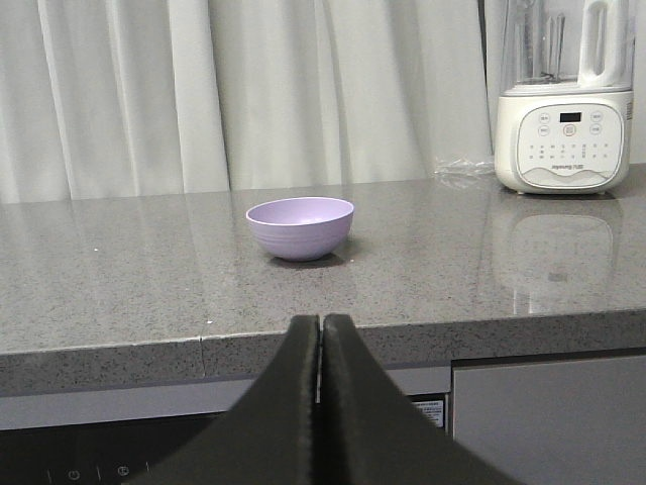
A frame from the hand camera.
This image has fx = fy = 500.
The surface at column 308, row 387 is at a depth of 8.6 cm.
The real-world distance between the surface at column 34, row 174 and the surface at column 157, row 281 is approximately 63.4 cm.
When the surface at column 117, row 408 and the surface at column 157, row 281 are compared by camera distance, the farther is the surface at column 157, row 281.
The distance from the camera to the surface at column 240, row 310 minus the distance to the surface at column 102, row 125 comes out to -53.4 cm.
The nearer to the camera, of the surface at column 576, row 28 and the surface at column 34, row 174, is the surface at column 576, row 28.
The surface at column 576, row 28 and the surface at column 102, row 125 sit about 87.9 cm from each other.
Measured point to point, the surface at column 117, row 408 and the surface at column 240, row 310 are 14.1 cm apart.
